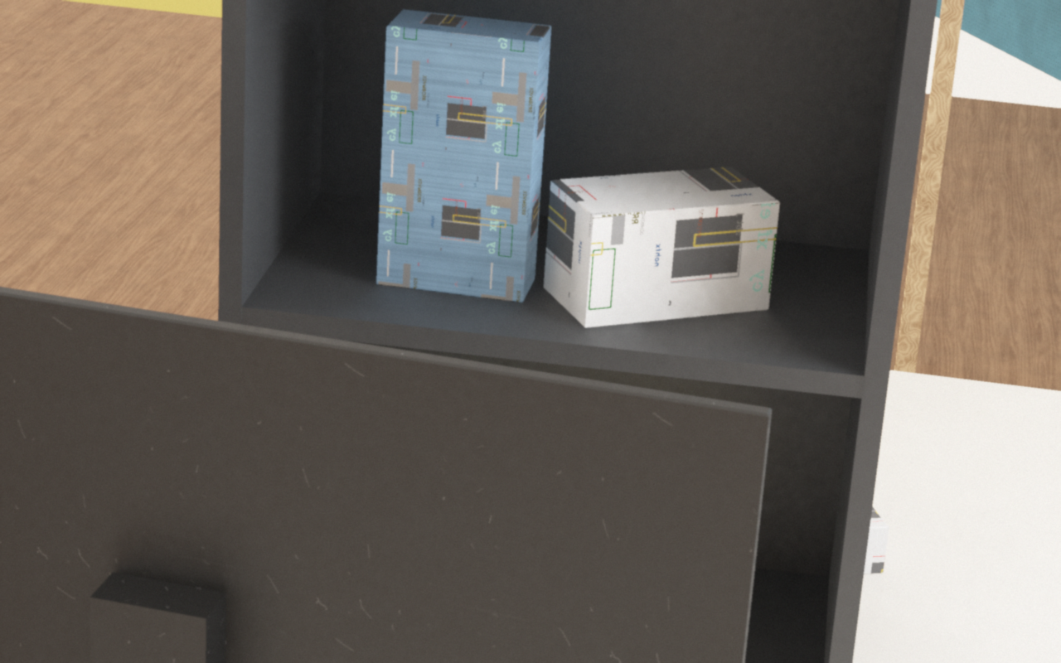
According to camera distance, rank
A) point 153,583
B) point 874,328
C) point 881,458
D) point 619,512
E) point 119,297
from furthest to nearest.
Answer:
point 119,297, point 881,458, point 874,328, point 153,583, point 619,512

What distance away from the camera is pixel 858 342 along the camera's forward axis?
146.2 cm

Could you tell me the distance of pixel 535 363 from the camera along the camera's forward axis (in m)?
1.677

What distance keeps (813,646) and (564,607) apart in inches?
23.38

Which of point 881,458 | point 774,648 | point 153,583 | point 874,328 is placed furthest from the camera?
point 881,458

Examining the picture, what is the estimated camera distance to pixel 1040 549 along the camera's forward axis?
179.5 centimetres

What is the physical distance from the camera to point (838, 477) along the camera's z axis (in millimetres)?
1677

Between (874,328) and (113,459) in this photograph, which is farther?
(874,328)

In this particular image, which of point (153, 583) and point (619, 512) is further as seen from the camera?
point (153, 583)

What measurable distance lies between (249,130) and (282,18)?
0.301 feet

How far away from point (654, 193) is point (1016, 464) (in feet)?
1.916

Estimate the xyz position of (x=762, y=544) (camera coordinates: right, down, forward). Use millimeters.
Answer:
(162, 149, 1704)

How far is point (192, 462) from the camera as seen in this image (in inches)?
42.24

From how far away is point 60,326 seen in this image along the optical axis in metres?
1.065

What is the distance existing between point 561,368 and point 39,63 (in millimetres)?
4477

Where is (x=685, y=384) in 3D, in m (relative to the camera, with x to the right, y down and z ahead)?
(0.107, 0.036, 1.667)

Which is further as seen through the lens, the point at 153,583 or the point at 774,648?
the point at 774,648

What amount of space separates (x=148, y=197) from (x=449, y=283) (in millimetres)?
3691

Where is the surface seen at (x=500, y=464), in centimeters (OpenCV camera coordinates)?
(-1.3, 5.7, 103.5)

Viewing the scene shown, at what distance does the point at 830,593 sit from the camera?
163.5 cm

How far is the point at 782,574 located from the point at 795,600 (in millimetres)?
37

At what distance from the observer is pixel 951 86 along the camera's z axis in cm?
414.6

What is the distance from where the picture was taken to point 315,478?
3.479 feet
